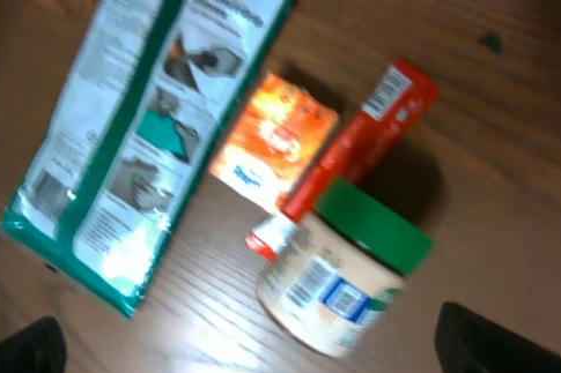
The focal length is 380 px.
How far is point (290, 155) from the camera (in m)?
0.228
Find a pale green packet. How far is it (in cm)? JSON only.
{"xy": [171, 53], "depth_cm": 25.7}
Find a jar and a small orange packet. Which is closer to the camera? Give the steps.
Jar: at (331, 284), depth ≈ 18.8 cm
Small orange packet: at (280, 134), depth ≈ 23.1 cm
Depths: 18.8 < 23.1
Closer to the camera: jar
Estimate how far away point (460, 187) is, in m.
0.231
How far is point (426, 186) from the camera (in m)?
0.236
